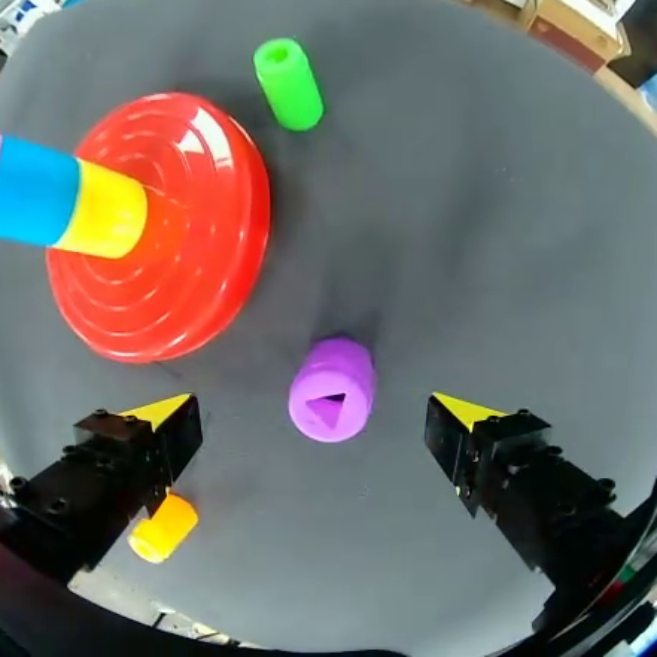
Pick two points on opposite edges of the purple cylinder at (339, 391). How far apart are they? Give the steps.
Actual size ≈ 2.9 cm
Edges: (296, 377), (371, 402)
Size in the image = √((371 − 296)² + (402 − 377)²) = 79 px
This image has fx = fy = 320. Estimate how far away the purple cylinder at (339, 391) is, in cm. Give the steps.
Distance from the camera = focal length × actual size ÷ size in the image = 320 × 2.9 ÷ 79 = 11.7 cm
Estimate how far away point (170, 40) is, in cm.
17.1
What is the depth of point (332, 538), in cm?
16.6
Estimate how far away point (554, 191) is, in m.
0.14
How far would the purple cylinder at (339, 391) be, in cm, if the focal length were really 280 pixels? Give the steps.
Distance from the camera = focal length × actual size ÷ size in the image = 280 × 2.9 ÷ 79 = 10.3 cm
